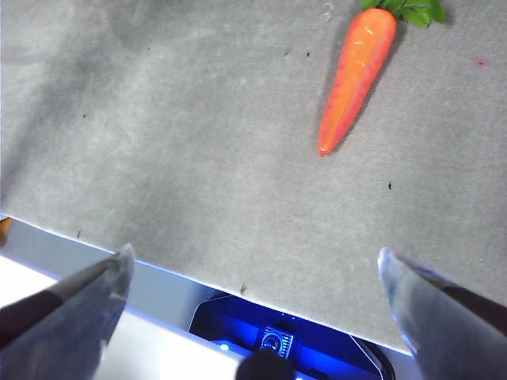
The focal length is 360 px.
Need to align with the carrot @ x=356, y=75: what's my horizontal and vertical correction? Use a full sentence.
Relative to where the gripper currently aims, the carrot @ x=356, y=75 lies 8.7 cm right and 5.1 cm up.
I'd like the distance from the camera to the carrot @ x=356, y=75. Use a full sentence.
In this image, the depth of the carrot @ x=356, y=75 is roughly 31.8 cm.
